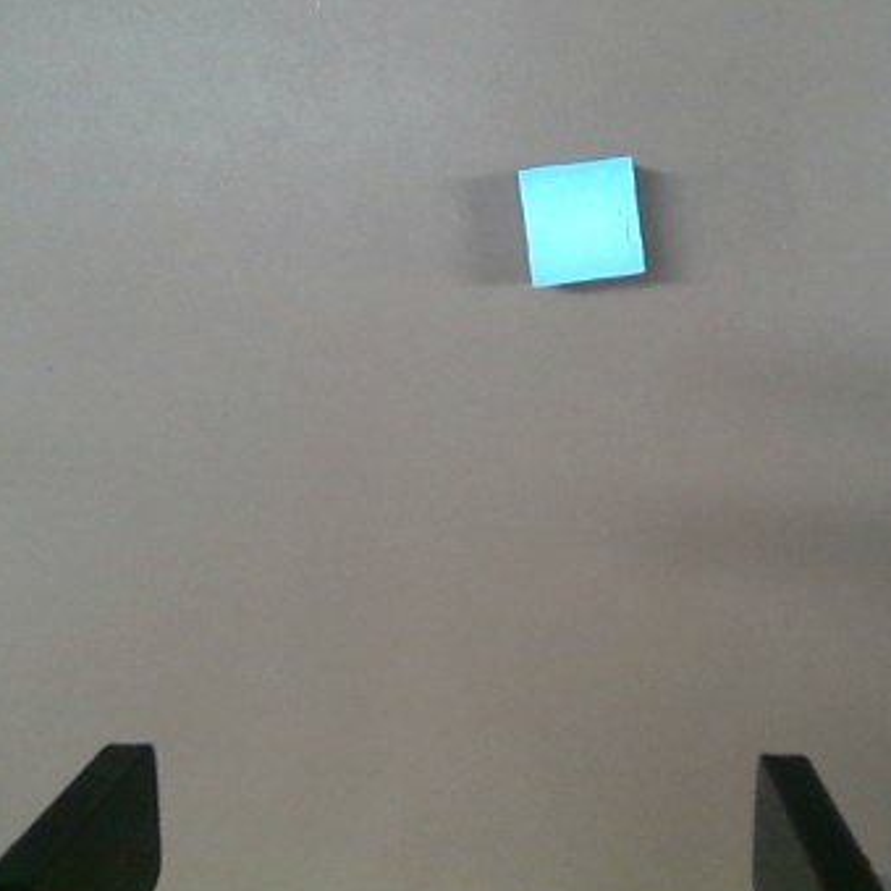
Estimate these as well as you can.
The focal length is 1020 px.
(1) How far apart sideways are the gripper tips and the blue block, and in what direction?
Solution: 4.0 centimetres right
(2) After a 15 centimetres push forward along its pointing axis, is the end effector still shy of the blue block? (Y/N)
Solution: Y
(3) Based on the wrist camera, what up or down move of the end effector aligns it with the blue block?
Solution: 14.4 centimetres up
